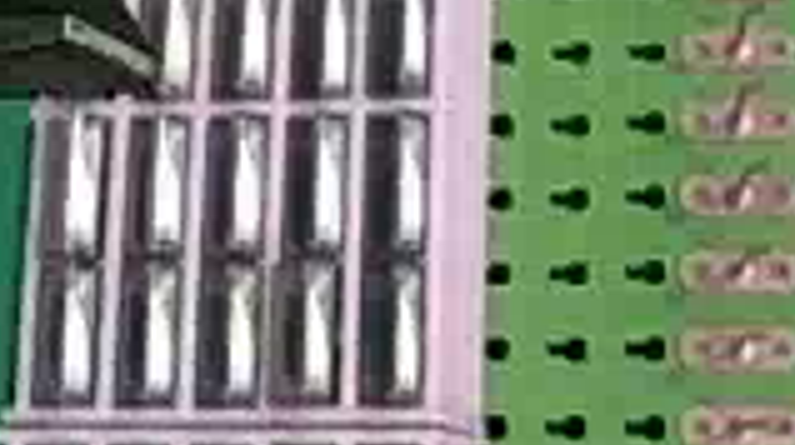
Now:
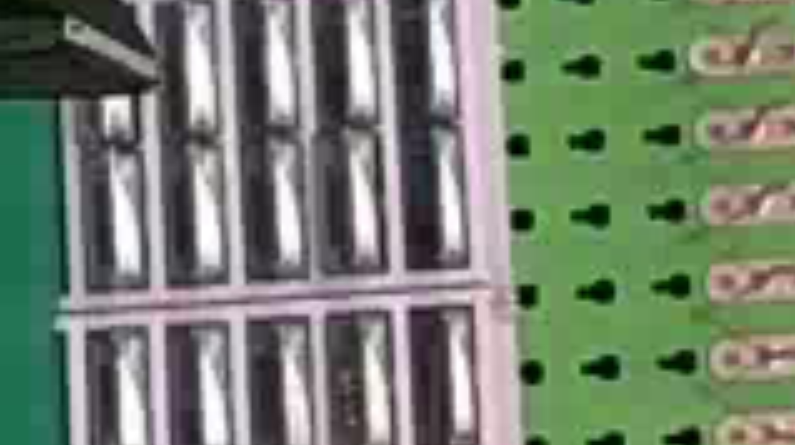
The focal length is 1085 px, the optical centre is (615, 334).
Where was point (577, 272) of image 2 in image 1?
[549, 406]
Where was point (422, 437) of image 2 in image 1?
out of view
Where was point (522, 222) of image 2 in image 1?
[496, 351]
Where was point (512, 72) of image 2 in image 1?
[499, 200]
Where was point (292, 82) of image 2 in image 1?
[259, 207]
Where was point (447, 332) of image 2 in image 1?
out of view
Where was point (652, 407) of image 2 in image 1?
out of view
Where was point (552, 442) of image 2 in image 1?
out of view
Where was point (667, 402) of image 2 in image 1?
out of view
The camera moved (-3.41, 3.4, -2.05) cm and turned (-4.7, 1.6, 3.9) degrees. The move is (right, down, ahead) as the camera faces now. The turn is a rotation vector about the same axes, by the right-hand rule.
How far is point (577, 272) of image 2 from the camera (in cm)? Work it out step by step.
Same point in image 1: (549, 406)
Lens distortion: small
Corrected for the turn = (549, 406) rotated by (4.7, -1.6, -3.9) degrees = (521, 322)
Shift in x = 521 − 577 = -56 px
Pixels from centre = 521 − 615 = -94 px
Depth = (focal length × move right − pixels from centre × move ahead) / shift = (1085 × (-3.41) − (-94) × (-2.05)) / (-56) = (-3699.85 − 192.7) / (-56) = -3892.55 / (-56) = 69.5 cm
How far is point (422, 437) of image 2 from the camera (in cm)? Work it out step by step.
Same point in image 1: out of view, so can't triangulate
Estimated depth ≈ 54.8 cm
